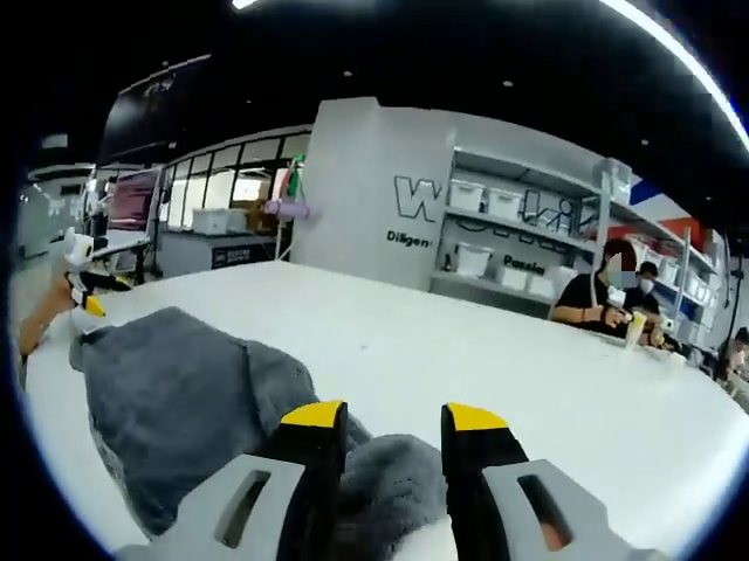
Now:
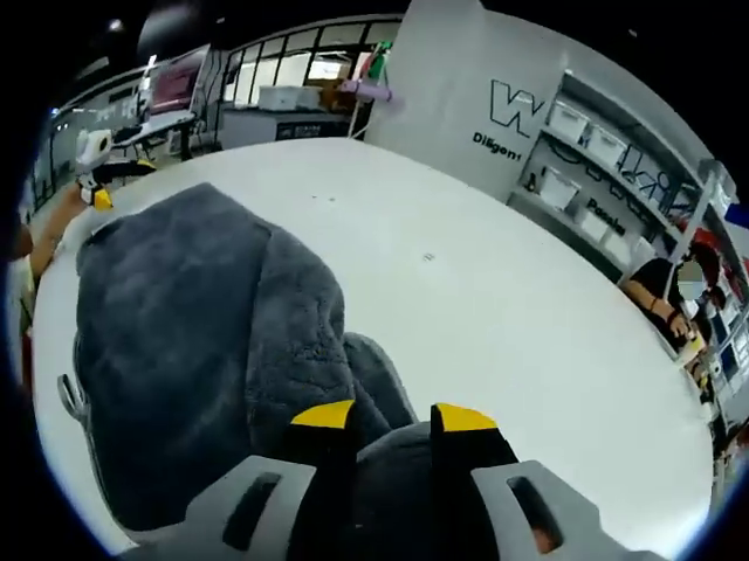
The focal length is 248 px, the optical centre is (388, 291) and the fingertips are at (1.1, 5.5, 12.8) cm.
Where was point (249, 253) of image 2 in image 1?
[231, 358]
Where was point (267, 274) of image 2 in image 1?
[256, 364]
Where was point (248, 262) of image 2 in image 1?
[229, 366]
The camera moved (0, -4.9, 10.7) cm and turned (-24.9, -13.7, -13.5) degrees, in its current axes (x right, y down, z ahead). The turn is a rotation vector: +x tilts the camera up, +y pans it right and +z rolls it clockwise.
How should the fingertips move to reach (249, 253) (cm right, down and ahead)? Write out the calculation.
Match in image 1: (231, 358)
Lens distortion: too large to triangulate
Depth ≈ 25.2 cm
Right of the camera ≈ -16.0 cm
Down from the camera ≈ -4.5 cm
From the fingertips = (right, down, depth) - fingertips = (-16.0, -4.5, 25.2) - (1.1, 5.5, 12.8) = (-17.1, -10.0, 12.4) cm
If I closed now, would that point be between the fingertips? no
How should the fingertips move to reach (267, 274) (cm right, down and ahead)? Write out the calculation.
Match in image 1: (256, 364)
Lens distortion: too large to triangulate
Depth ≈ 18.4 cm
Right of the camera ≈ -9.8 cm
Down from the camera ≈ -1.4 cm
From the fingertips = (right, down, depth) - fingertips = (-9.8, -1.4, 18.4) - (1.1, 5.5, 12.8) = (-10.9, -6.9, 5.6) cm
If I closed now, would that point be between the fingertips? no
